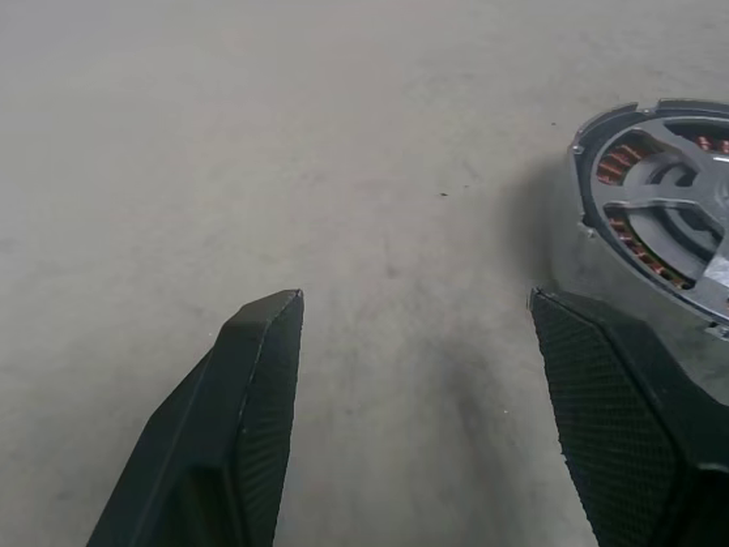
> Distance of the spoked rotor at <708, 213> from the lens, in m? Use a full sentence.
Seen from the camera, the spoked rotor at <708, 213> lies at a depth of 0.13 m.
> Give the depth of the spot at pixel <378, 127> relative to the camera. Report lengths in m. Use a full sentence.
From where the picture was taken, the spot at pixel <378, 127> is about 0.19 m away.
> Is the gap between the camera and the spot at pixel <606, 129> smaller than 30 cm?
Yep.
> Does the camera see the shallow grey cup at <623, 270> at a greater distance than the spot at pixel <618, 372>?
Yep.
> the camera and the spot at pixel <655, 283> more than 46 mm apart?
Yep.
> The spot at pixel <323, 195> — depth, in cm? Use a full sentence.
Along the camera's viewing axis, the spot at pixel <323, 195> is 17 cm out.
